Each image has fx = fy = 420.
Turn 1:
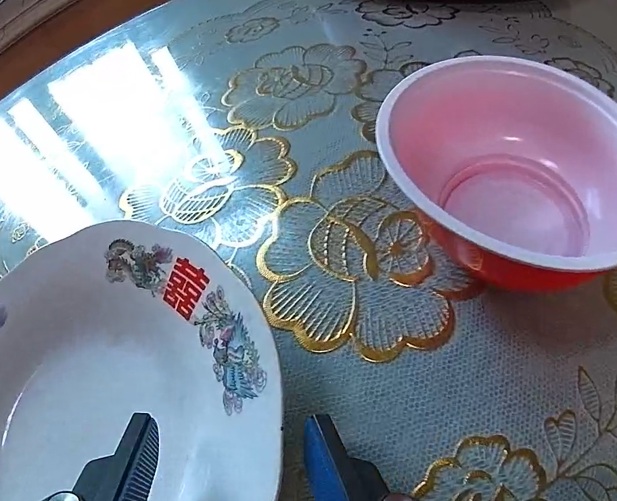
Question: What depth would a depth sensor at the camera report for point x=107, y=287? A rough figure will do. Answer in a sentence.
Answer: The range from the camera to point x=107, y=287 is 7 inches.

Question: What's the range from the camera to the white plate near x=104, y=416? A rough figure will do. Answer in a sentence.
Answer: In camera coordinates, the white plate near x=104, y=416 has a depth of 6 inches.

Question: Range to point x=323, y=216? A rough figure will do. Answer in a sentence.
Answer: The camera is separated from point x=323, y=216 by 8 inches.

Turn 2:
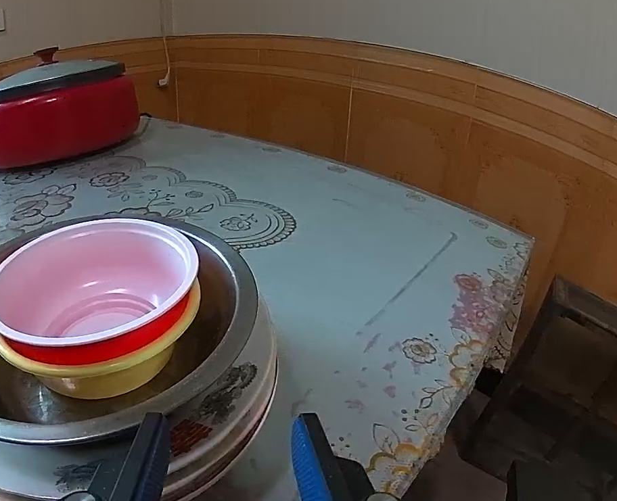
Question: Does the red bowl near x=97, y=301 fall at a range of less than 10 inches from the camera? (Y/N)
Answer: Y

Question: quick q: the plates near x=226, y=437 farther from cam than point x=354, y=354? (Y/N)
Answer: N

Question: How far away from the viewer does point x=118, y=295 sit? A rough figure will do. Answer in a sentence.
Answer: The camera sees point x=118, y=295 at a depth of 9 inches.

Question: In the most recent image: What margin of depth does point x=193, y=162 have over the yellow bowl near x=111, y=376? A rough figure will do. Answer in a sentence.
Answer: The distance from the camera to point x=193, y=162 minus the distance to the yellow bowl near x=111, y=376 comes out to 17 inches.

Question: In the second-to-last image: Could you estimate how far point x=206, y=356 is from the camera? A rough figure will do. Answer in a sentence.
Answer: The distance from the camera to point x=206, y=356 is 6 inches.

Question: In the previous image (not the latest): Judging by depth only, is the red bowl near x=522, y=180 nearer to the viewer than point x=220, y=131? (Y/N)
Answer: Y

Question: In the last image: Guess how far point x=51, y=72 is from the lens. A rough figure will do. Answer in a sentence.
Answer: Along the camera's viewing axis, point x=51, y=72 is 22 inches out.

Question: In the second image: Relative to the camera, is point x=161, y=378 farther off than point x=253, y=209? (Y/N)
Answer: N

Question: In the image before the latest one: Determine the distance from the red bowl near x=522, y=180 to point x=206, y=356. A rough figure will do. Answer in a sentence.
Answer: Point x=206, y=356 lies at a distance from the red bowl near x=522, y=180 of about 7 inches.

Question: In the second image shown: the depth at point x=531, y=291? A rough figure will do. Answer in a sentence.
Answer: From the lens, point x=531, y=291 is about 47 inches away.

